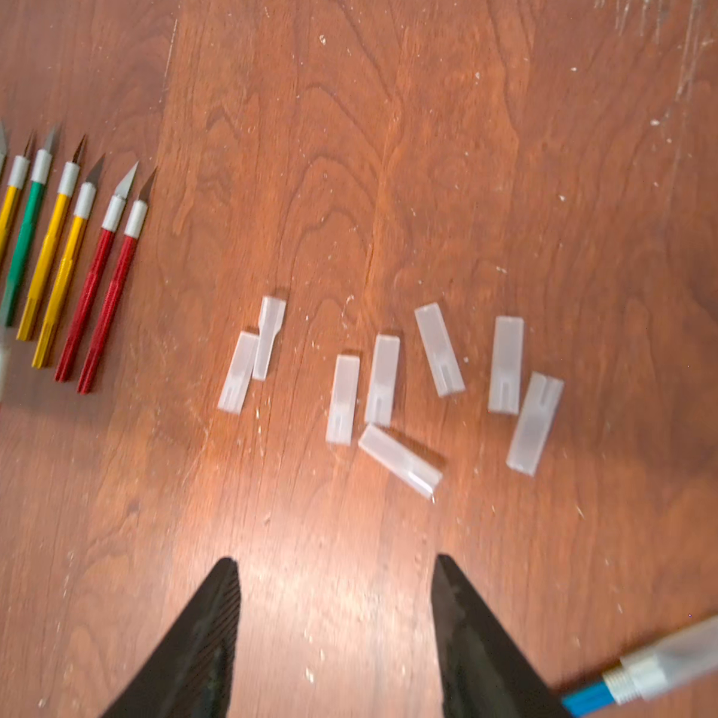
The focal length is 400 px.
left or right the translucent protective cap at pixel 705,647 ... Right
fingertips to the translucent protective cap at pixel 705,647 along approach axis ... 1.2 in
